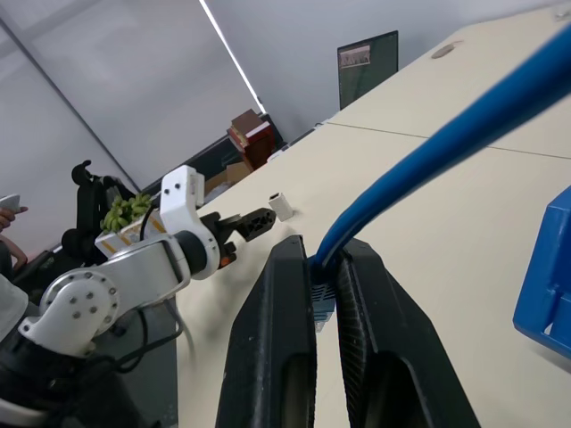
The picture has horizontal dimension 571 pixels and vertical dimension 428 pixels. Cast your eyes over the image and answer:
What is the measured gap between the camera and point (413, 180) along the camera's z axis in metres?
0.058

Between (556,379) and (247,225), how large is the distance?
0.960 feet

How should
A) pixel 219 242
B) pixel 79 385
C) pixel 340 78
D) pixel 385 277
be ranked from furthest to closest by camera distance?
pixel 340 78 > pixel 219 242 > pixel 79 385 > pixel 385 277

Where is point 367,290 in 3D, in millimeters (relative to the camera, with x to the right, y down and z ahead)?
(17, 15, 69)

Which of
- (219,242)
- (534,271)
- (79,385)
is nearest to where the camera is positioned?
(534,271)

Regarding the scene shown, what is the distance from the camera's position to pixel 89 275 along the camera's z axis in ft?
0.890

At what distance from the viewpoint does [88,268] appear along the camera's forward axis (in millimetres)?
275

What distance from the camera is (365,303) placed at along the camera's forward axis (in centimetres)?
6.6

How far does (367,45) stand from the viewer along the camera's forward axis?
3.095 ft

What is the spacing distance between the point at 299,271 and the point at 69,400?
28.6 centimetres

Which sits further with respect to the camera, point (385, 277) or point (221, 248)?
point (221, 248)

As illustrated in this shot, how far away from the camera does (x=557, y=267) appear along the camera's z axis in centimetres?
16.0

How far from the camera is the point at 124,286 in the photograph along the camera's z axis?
0.288 meters

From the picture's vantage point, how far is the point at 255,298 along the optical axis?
0.231 ft

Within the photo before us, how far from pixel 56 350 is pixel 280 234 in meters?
0.260

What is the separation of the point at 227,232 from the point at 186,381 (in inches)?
5.94

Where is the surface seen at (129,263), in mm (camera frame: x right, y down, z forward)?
(-124, 41, 289)

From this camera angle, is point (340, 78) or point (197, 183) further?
point (340, 78)

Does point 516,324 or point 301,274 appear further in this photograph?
point 516,324

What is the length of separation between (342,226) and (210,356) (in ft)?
0.976

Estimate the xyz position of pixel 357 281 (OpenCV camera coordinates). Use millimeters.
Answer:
(15, 14, 71)

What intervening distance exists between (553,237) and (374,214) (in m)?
0.147

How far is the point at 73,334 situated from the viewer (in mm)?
262
